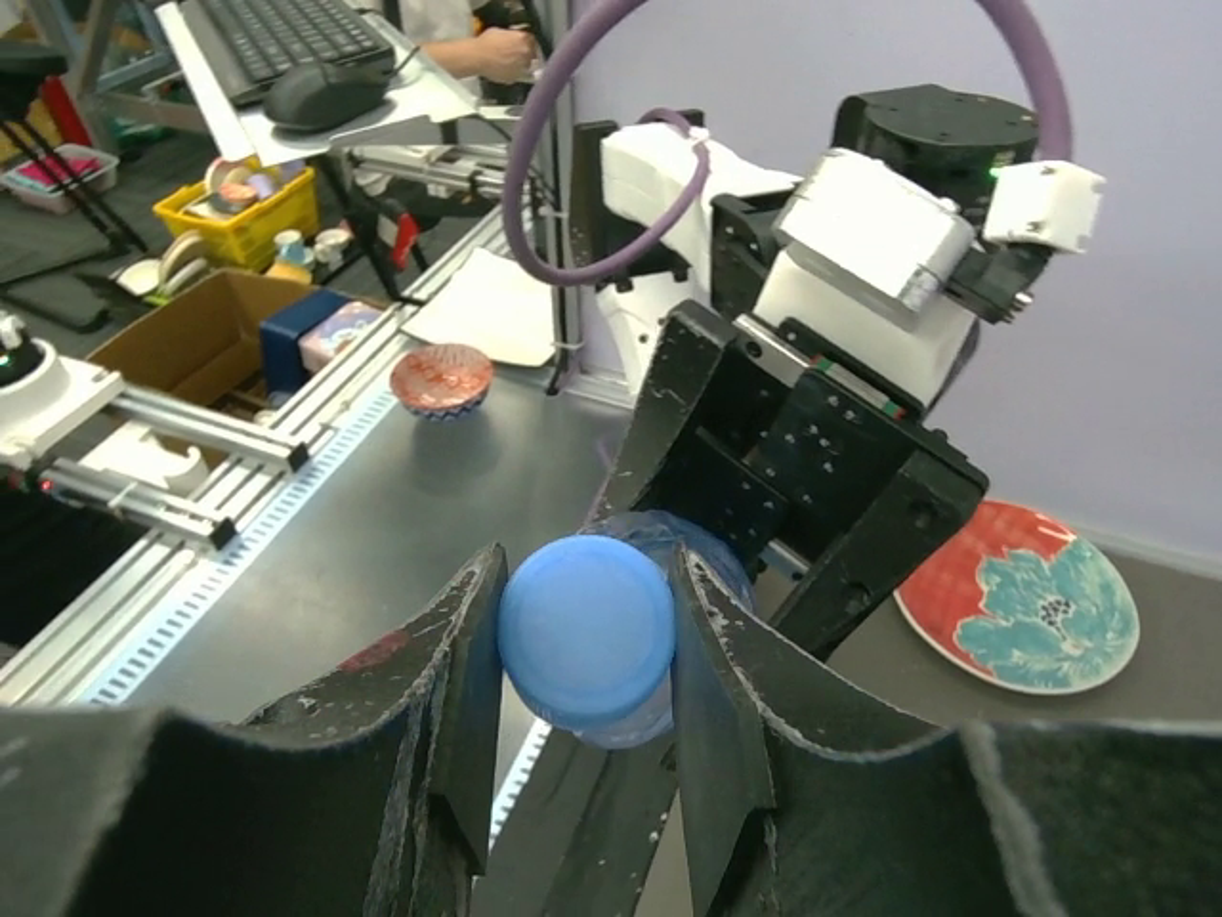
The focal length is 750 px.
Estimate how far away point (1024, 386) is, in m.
0.75
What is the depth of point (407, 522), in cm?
78.6
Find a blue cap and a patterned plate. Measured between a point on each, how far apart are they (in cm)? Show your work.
Blue cap: pixel (587, 606), depth ~ 12.9 cm
Patterned plate: pixel (1020, 600), depth ~ 69.7 cm
Gap across the image ~ 40.3 cm
Depth gap = 69.7 - 12.9 = 56.8 cm
Total distance = sqrt(gap across the image**2 + depth gap**2) = sqrt(40.3**2 + 56.8**2) = 69.6 cm
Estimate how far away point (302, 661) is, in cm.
67.1
